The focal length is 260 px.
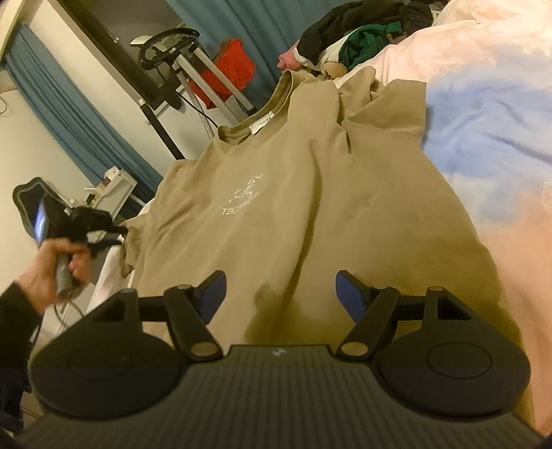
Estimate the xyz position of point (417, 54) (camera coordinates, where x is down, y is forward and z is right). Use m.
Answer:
(-0.227, 0.269, 0.192)

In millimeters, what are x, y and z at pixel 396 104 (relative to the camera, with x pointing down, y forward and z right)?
(-105, 207, 109)

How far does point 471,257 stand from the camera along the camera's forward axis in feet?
0.37

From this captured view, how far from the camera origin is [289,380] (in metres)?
0.05

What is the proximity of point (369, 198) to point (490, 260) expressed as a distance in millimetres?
101

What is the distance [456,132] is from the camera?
0.17 m

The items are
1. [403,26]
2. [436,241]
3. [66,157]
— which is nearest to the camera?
[436,241]

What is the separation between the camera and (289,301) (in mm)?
173

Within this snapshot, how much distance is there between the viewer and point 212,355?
54 millimetres

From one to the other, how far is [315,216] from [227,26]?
1.45 m

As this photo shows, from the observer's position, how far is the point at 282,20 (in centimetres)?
110.8

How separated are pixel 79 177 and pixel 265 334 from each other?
2.26 m

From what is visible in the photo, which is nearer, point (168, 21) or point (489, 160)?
point (489, 160)

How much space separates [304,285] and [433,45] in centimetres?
36.3

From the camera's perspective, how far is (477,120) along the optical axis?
16.1 centimetres

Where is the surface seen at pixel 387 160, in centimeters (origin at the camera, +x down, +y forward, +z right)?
(-4.6, 19.1, 8.6)

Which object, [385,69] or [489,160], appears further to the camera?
[385,69]

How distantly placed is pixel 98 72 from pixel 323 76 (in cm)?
171.1

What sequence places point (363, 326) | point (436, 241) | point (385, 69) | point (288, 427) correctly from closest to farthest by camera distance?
point (288, 427), point (363, 326), point (436, 241), point (385, 69)

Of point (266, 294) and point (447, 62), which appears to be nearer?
point (266, 294)

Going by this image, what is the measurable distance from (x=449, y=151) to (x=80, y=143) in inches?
92.40

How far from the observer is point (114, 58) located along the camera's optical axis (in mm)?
1363

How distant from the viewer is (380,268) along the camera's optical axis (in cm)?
14.9
